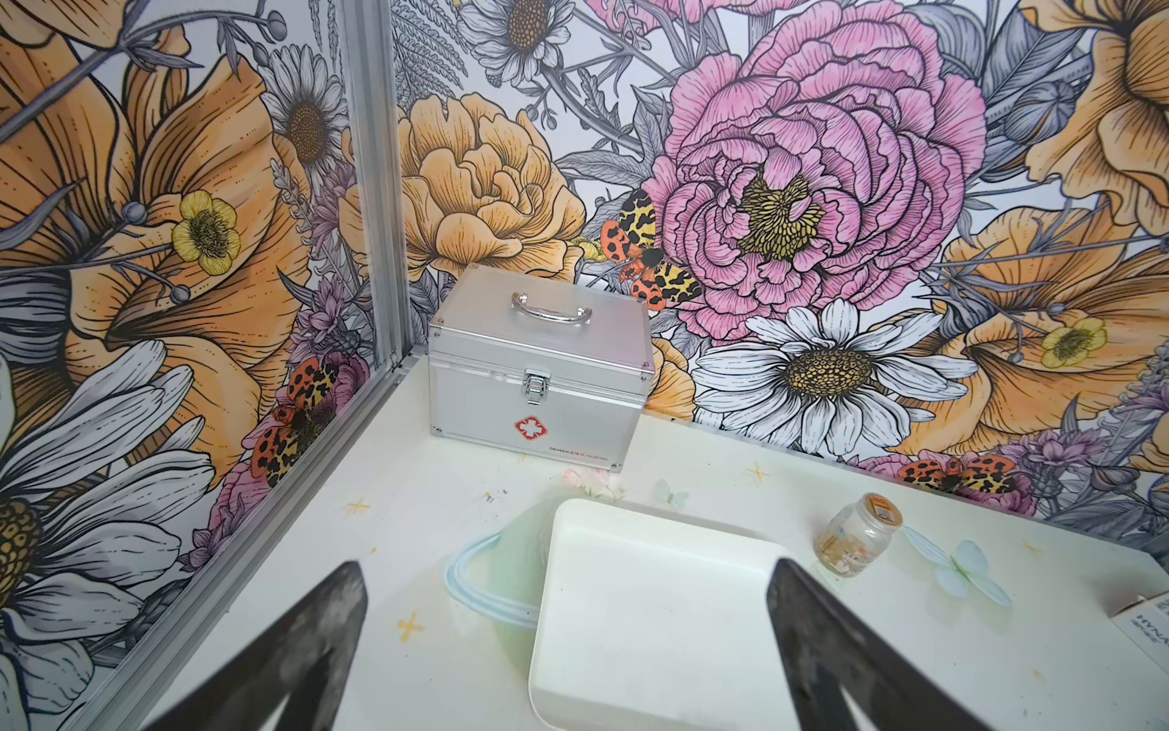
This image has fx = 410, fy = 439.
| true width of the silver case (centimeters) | 24.9 |
